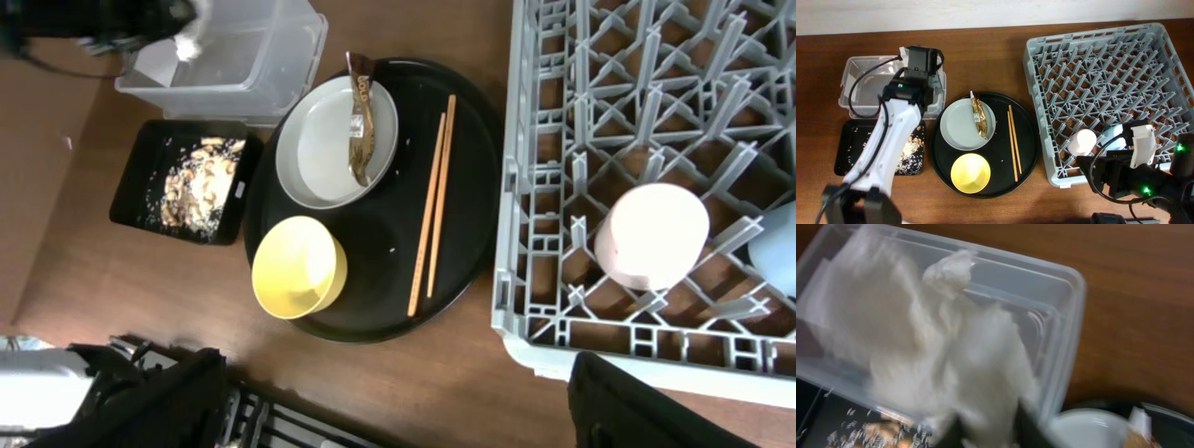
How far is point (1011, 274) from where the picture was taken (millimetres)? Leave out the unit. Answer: 248
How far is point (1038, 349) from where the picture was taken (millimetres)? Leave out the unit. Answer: 288
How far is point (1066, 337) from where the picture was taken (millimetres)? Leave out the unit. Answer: 186
